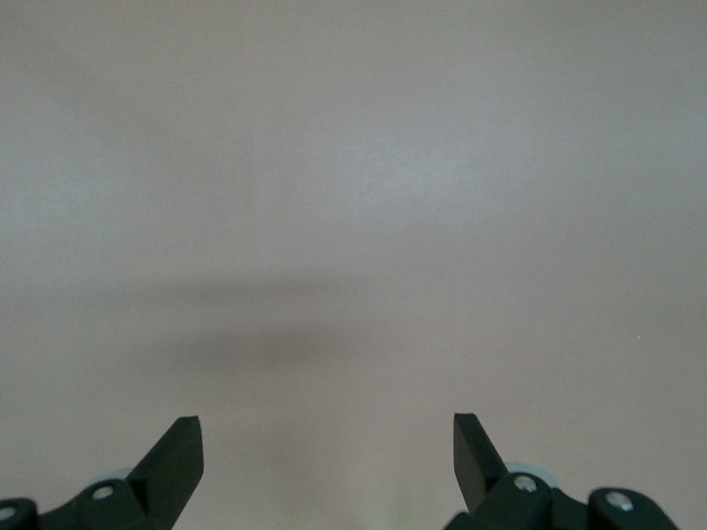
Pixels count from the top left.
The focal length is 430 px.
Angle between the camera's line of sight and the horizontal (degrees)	84
